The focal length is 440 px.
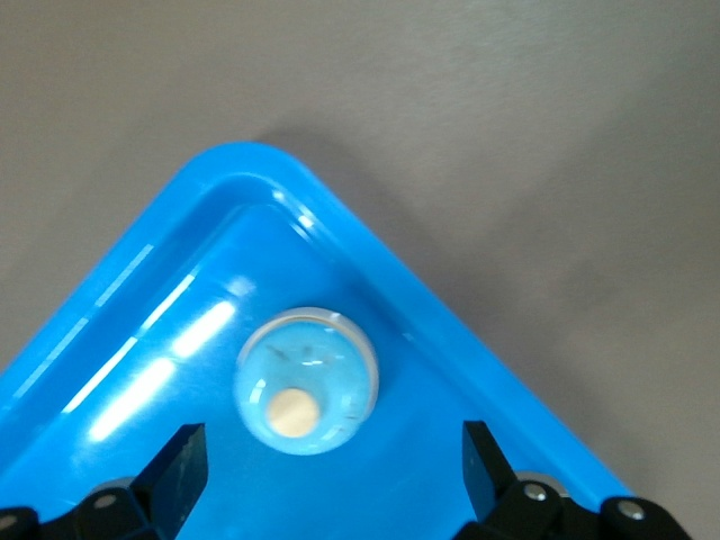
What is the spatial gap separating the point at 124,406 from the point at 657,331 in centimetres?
25.6

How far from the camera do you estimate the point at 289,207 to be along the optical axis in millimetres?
171

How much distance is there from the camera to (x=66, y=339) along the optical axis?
17.4 cm

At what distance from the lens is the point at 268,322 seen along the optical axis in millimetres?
194

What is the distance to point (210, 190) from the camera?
16.4 cm

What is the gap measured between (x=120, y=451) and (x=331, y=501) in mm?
109

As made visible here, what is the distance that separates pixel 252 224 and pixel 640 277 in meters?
0.177

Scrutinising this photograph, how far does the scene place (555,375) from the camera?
0.205 metres

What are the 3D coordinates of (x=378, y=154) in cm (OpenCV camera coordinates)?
(0.7, -5.2, 19.3)

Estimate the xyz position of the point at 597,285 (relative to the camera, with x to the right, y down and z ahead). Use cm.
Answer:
(10.7, 0.6, 19.7)

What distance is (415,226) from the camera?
197mm

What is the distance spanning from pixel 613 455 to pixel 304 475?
0.153m

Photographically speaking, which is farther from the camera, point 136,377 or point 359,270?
point 136,377

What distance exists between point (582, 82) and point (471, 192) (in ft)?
0.212

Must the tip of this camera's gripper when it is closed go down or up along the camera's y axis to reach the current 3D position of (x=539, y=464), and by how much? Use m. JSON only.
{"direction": "down", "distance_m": 0.025}

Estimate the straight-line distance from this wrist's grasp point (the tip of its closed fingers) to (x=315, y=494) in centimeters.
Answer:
7.9

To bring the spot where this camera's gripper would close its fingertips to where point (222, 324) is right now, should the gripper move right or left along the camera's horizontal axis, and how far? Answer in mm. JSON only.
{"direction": "left", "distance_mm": 55}

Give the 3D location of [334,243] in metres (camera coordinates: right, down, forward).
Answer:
(-0.011, -0.011, 0.170)

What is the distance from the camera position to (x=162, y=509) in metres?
0.116

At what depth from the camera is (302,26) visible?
0.187 metres

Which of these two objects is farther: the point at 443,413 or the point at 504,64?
the point at 443,413

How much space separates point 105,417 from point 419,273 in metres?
0.169

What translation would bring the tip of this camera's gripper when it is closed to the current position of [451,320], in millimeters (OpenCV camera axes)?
(46, -41, 7)

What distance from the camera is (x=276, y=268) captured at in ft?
0.652
